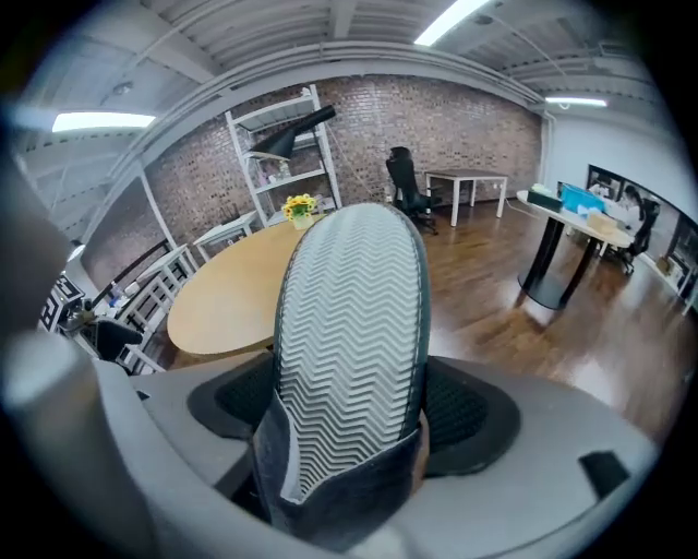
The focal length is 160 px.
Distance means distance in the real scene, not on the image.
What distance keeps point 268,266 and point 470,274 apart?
1.753 m

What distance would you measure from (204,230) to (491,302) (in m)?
4.295

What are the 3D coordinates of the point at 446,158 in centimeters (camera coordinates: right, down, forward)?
(186.4, -221.6, 244.4)

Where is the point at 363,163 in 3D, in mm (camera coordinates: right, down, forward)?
(260, -1834, 2363)

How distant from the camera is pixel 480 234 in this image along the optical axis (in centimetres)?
196.9

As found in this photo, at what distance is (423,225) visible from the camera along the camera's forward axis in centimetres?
237.6

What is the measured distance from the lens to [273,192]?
237.8cm

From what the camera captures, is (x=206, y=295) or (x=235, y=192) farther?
(x=235, y=192)

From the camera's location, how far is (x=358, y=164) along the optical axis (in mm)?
2364

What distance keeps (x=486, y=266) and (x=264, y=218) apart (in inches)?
106.80

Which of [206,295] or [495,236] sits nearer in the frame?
[206,295]

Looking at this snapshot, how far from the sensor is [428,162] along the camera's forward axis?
2.457 metres

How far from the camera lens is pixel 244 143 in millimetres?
1825

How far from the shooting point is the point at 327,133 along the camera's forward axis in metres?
2.024

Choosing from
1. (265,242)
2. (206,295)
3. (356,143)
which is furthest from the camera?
(356,143)

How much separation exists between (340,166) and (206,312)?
8.811 feet

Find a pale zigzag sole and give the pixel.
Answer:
(349, 318)

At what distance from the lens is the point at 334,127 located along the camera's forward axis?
1.979 metres
